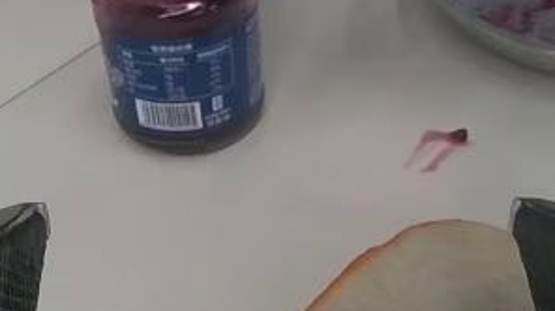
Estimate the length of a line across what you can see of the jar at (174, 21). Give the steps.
Real span ≈ 5.3 cm
Edges: (97, 24), (257, 19)
Span in the image = √((257 - 97)² + (24 - 19)²) = 160 px
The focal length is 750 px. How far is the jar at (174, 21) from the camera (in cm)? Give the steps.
Distance = focal length · real span / span in the image = 750 · 5.3 / 160 = 24.8 cm
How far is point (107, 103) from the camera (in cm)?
30.1
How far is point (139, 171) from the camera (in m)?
0.271
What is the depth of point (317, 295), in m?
0.223
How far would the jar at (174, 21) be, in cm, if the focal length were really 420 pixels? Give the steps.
Distance = focal length · real span / span in the image = 420 · 5.3 / 160 = 13.9 cm
